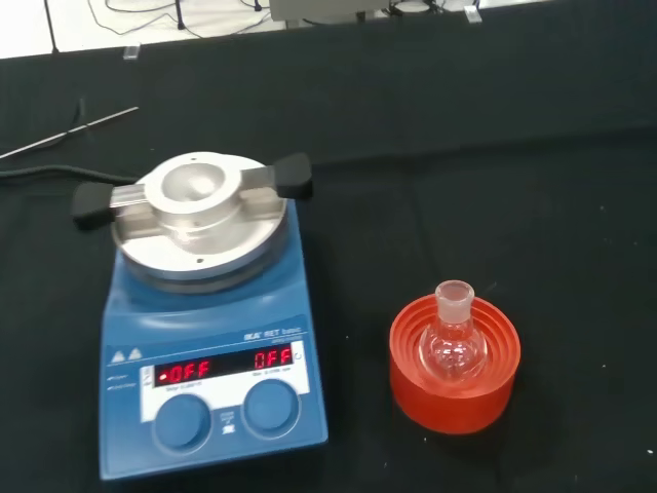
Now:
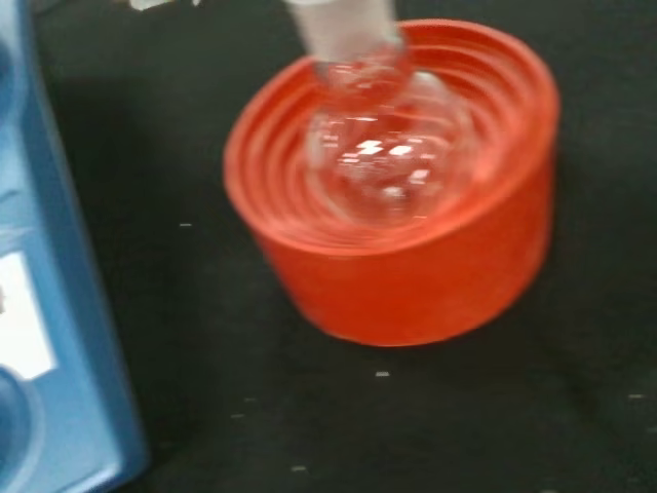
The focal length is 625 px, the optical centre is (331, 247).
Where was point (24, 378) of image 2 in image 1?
[298, 393]
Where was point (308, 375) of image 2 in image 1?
[393, 426]
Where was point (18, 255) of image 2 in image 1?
[302, 342]
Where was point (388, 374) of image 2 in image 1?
[428, 440]
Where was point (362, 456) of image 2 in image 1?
[409, 464]
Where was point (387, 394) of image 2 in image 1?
[424, 445]
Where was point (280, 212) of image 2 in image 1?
[404, 359]
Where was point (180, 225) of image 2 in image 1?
[345, 337]
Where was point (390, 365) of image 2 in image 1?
[428, 434]
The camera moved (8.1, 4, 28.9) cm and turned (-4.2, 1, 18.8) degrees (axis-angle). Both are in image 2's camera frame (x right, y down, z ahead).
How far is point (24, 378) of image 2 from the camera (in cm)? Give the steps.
In image 1: (298, 393)
Lens distortion: small
Without the rotation = (298, 393) rotated by (4.2, -1, -18.8) degrees = (329, 351)
Parallax in x = 329 - 24 = 305 px
Pixels from centre = 329 - 331 = -2 px
Depth = (focal length * move right - pixels from centre * move ahead) / parallax = (625 * 8.1 - (-2) * 28.9) / 305 = (5062.5 - (-57.8)) / 305 = 5120.3 / 305 = 16.8 cm
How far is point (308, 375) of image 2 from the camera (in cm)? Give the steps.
In image 1: (393, 426)
Lens distortion: small
Without the rotation = (393, 426) rotated by (4.2, -1, -18.8) degrees = (427, 351)
Parallax in x = 427 - 308 = 119 px
Pixels from centre = 427 - 331 = 96 px
Depth = (focal length * move right - pixels from centre * move ahead) / parallax = (625 * 8.1 - 96 * 28.9) / 119 = (5062.5 - 2774.4) / 119 = 2288.1 / 119 = 19.2 cm
